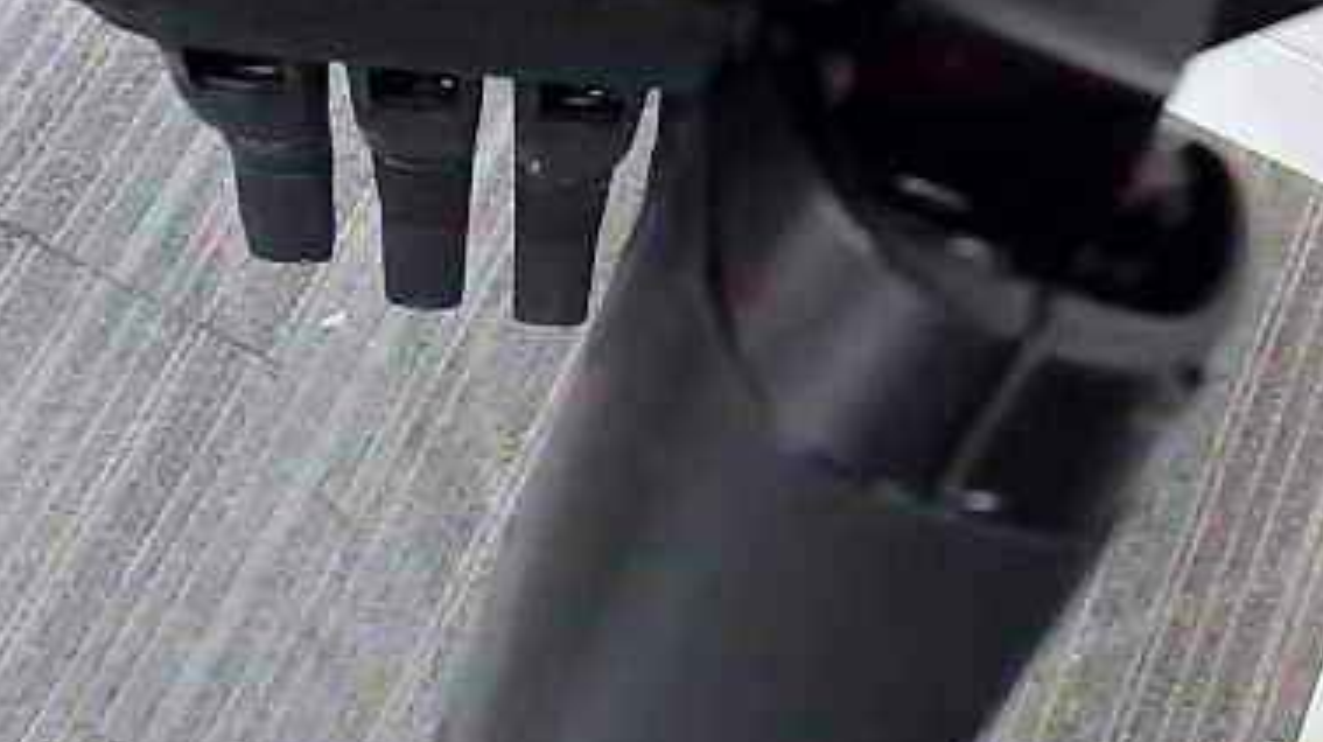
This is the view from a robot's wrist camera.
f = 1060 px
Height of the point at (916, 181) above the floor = 62.4 centimetres
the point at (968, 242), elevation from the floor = 62.6 centimetres
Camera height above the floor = 67.9 centimetres
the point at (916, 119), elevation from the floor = 62.6 centimetres
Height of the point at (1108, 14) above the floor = 62.8 centimetres
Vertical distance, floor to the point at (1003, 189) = 62.4 centimetres
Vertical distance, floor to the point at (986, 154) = 62.5 centimetres
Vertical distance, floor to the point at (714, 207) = 62.1 centimetres
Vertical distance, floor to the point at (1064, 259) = 62.5 centimetres
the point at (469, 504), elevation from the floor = 0.0 centimetres
